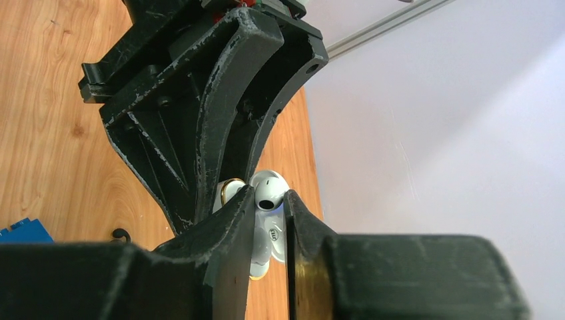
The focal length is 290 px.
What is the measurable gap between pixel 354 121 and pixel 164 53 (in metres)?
0.706

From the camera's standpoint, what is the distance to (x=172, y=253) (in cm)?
7.2

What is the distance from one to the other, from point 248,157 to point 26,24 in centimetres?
34.9

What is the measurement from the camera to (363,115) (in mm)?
767

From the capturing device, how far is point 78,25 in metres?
0.367

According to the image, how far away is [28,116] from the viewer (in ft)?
0.976

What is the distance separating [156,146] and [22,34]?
316 millimetres

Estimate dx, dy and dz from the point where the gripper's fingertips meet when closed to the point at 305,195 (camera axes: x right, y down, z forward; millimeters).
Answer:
(72, 76, 587)

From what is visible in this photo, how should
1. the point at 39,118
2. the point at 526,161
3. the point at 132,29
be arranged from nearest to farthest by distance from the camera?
the point at 132,29
the point at 39,118
the point at 526,161

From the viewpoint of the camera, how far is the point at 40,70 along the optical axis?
0.319m

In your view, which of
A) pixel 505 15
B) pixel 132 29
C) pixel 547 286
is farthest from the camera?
pixel 505 15

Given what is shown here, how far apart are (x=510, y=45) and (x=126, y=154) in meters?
0.763

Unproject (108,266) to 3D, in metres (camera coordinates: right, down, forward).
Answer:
(-0.020, 0.012, 0.032)

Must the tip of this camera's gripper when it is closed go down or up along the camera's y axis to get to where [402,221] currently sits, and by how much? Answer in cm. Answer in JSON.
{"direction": "down", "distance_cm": 12.7}

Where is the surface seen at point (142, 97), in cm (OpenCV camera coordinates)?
(-5.9, -2.6, 12.2)

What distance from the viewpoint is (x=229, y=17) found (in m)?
0.092

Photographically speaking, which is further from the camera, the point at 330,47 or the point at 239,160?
the point at 330,47

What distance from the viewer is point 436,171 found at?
63.4cm

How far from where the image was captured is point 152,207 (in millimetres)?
383

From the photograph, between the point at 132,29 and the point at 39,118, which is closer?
the point at 132,29

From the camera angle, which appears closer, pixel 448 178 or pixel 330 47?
pixel 448 178

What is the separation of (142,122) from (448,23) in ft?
2.583

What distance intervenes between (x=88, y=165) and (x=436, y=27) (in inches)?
30.89

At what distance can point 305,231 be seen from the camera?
87mm

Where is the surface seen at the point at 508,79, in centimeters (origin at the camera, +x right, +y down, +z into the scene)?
(47.7, -16.5, 58.8)

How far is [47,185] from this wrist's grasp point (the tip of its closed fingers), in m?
0.276

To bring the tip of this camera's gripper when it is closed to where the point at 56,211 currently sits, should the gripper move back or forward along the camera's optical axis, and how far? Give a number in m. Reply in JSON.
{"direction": "forward", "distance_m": 0.146}
